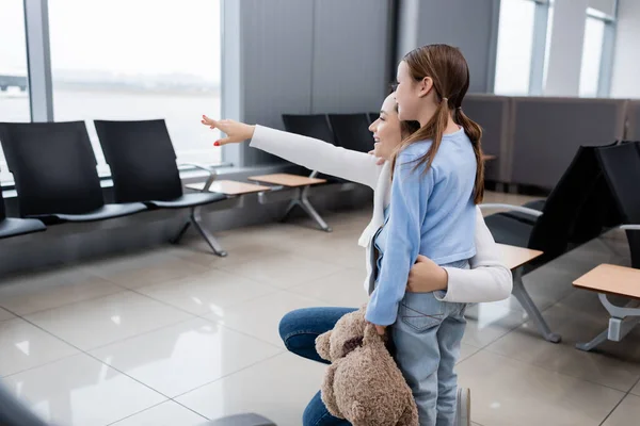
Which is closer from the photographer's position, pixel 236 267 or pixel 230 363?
pixel 230 363

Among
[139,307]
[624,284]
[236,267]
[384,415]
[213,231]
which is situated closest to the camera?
[384,415]

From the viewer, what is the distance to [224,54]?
615 centimetres

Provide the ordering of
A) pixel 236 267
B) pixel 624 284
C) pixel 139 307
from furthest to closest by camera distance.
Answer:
pixel 236 267 > pixel 139 307 > pixel 624 284

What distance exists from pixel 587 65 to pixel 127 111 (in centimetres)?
1181

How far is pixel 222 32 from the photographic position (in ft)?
20.1

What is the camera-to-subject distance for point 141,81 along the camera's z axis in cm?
571

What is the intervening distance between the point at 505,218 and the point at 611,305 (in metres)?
1.58

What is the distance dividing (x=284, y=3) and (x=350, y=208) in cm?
228

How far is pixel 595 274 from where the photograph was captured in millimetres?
2908

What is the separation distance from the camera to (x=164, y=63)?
590cm

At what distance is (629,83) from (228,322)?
47.5ft

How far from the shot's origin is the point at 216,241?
5.07 m

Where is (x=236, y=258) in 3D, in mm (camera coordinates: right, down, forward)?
(-639, 346, 4895)

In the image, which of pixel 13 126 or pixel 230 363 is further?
pixel 13 126

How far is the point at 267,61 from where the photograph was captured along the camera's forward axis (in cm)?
625

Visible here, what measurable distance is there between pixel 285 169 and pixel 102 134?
2113mm

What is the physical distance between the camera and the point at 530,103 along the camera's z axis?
7797 millimetres

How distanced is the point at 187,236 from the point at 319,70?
8.13 ft

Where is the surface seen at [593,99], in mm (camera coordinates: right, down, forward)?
(3149, -1307, 7383)

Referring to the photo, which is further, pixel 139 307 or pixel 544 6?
pixel 544 6

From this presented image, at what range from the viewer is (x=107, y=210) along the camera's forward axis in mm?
4410

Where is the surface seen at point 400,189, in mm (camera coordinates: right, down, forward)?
(184, -55, 1468)
